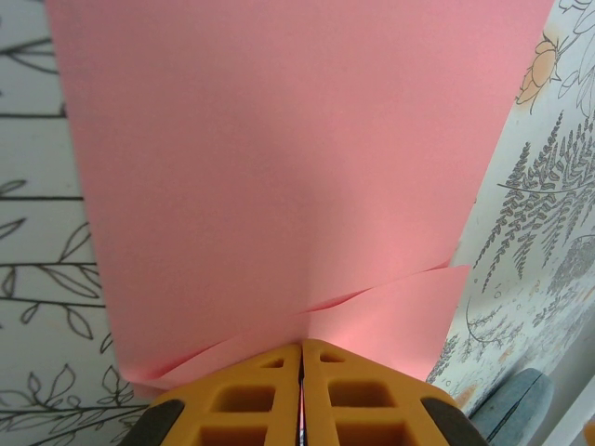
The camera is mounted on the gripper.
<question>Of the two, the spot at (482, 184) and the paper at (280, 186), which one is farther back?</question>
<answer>The spot at (482, 184).</answer>
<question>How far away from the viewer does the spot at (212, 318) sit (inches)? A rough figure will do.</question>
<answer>Approx. 3 inches.</answer>
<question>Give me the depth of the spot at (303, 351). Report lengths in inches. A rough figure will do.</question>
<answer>Approx. 3 inches.</answer>
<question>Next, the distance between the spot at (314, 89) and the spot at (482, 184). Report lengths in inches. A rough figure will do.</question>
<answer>Approx. 3 inches.</answer>
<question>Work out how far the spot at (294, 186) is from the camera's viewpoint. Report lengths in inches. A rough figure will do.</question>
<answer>Approx. 3 inches.</answer>
